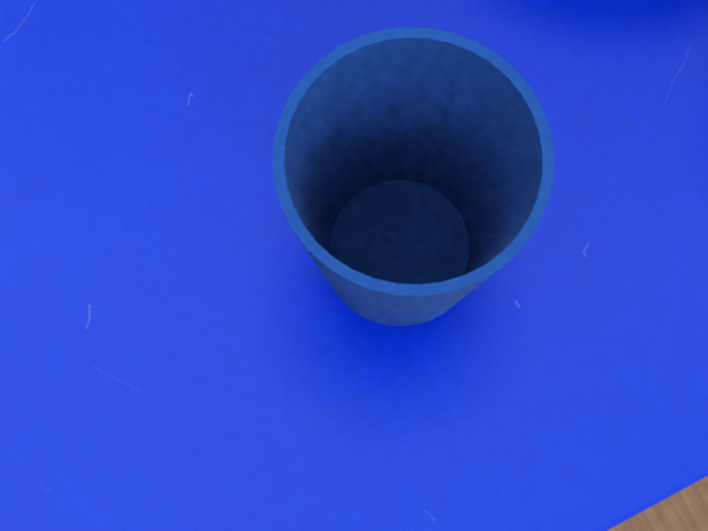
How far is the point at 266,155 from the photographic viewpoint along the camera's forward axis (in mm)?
453

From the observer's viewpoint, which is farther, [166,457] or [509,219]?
[166,457]

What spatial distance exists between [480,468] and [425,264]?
2.65 inches

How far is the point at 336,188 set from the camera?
426 millimetres

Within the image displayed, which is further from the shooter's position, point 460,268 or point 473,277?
point 460,268

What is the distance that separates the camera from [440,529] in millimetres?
425

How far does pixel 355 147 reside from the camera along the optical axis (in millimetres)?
413

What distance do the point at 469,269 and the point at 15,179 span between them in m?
0.153

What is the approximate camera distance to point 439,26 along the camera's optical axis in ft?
1.521

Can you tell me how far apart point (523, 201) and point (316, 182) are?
0.066m

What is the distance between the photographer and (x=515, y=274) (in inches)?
17.47

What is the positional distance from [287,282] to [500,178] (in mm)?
86

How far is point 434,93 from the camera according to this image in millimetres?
387

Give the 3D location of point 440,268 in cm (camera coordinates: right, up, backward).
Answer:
(2.8, -0.1, -44.0)

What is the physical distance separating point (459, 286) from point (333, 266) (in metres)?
0.032

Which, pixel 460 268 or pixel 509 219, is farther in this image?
pixel 460 268

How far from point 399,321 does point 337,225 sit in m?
0.042

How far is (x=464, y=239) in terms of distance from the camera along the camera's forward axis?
1.451ft

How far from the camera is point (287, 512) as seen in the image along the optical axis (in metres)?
0.426

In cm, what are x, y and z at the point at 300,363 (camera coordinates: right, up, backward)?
(-1.7, -3.1, -43.7)

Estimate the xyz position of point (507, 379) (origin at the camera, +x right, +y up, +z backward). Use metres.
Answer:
(0.049, -0.036, -0.436)

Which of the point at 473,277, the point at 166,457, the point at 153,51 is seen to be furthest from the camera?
the point at 153,51

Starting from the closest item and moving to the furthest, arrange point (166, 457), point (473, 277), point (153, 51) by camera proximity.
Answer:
point (473, 277)
point (166, 457)
point (153, 51)
